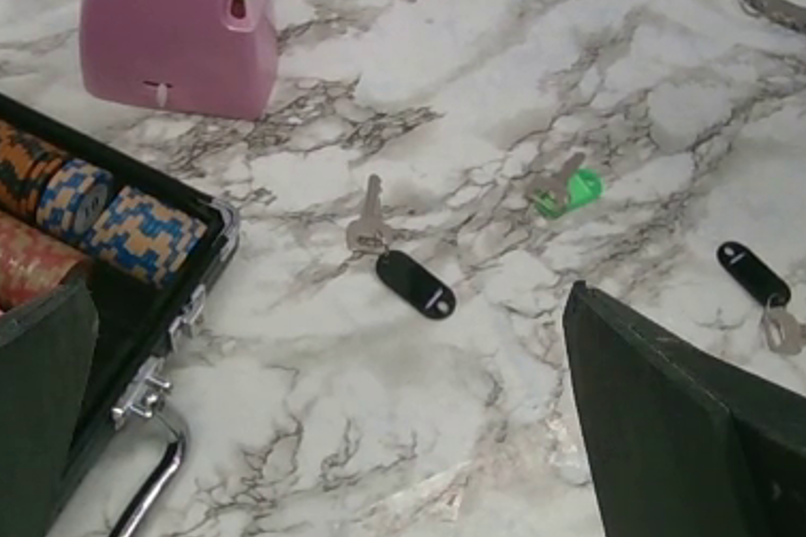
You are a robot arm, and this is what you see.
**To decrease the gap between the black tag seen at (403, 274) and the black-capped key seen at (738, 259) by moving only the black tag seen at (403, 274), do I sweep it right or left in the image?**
right

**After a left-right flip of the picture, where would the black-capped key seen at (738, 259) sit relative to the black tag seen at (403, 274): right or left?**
left

